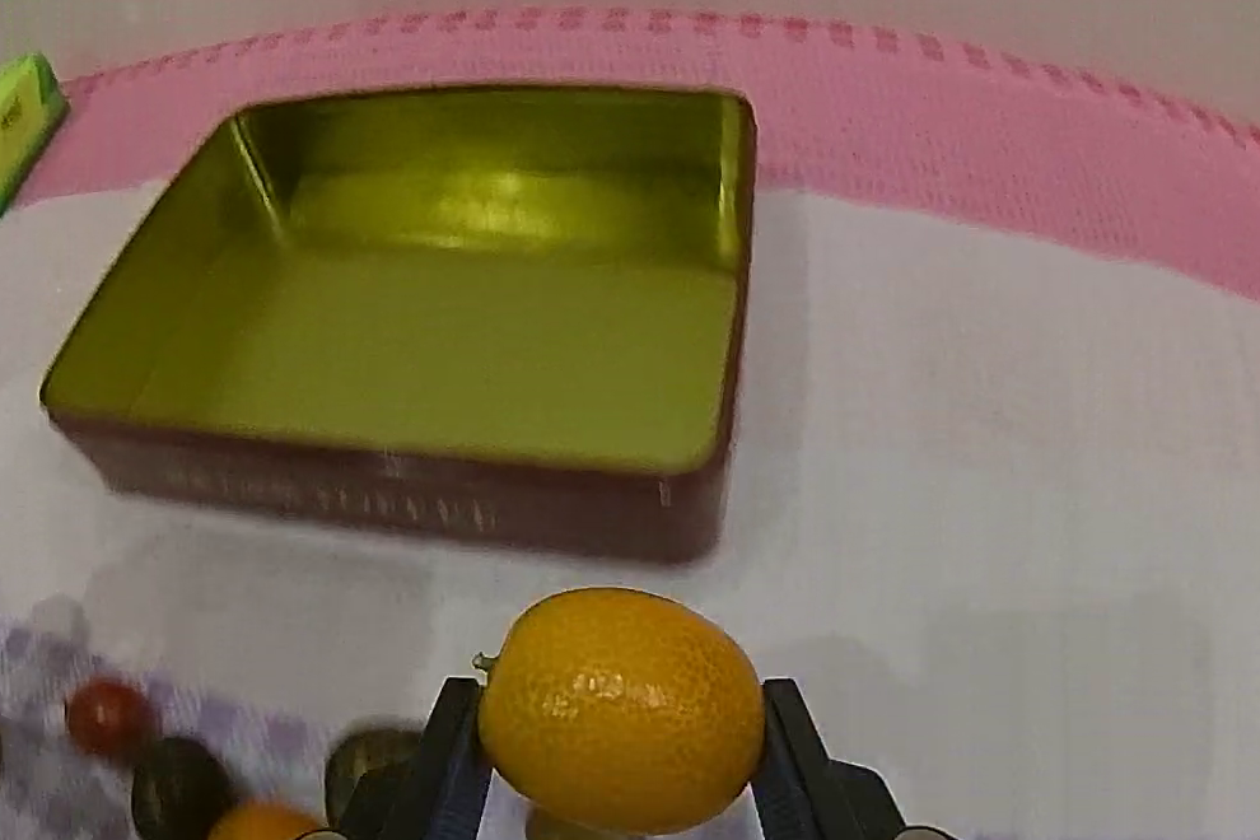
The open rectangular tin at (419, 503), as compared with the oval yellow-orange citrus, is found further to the left in the image.
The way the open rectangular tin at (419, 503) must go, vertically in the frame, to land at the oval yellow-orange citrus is down.
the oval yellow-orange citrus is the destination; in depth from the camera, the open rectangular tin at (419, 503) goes closer
